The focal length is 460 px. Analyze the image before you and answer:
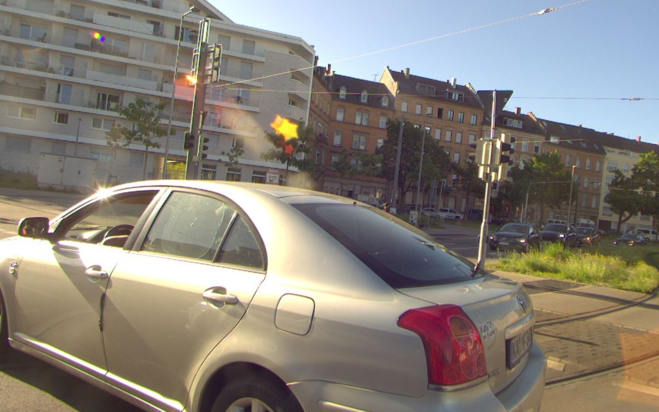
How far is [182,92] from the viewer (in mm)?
50363

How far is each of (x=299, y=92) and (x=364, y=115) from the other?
1922cm

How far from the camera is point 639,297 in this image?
406 inches

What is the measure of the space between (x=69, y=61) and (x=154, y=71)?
8062mm

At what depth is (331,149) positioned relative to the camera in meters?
70.8

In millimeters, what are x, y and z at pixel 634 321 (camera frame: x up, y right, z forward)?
(-1794, 4933, 7316)

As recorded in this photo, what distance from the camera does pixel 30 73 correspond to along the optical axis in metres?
47.4

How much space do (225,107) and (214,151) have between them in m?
4.77

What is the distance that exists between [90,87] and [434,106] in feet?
162

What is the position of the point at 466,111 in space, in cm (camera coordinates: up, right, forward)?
(1535, 2307, 7648)

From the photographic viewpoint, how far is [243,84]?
170ft

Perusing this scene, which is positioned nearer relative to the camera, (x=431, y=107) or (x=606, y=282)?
(x=606, y=282)

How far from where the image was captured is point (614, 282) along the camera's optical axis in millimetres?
11902

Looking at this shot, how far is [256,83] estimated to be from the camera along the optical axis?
52680 mm

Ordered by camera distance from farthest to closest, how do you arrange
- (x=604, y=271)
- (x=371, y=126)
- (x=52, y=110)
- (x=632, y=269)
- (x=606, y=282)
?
(x=371, y=126)
(x=52, y=110)
(x=632, y=269)
(x=604, y=271)
(x=606, y=282)

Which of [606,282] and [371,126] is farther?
[371,126]

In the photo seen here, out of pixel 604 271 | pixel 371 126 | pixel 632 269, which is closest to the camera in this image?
pixel 604 271

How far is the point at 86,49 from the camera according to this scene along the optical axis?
48621 millimetres

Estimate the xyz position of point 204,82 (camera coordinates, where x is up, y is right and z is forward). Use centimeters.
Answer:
(408, -428, 1607)

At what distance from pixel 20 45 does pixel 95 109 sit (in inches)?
330

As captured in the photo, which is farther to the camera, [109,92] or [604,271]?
[109,92]

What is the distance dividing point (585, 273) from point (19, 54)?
178ft

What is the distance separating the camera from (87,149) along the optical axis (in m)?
49.5
